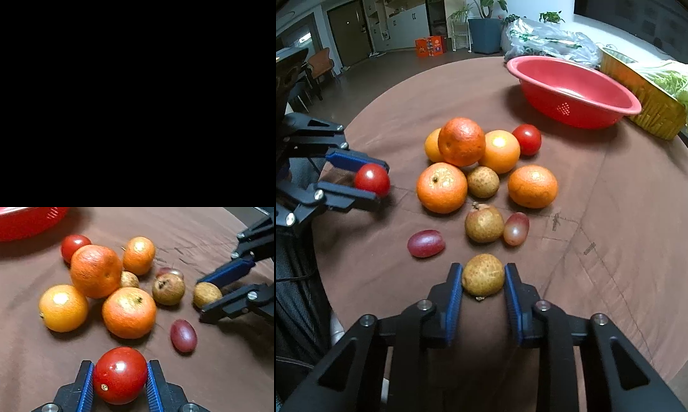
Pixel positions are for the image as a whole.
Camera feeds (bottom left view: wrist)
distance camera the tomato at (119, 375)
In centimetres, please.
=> About 10.6 centimetres.
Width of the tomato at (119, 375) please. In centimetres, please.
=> Maybe 2.8 centimetres.
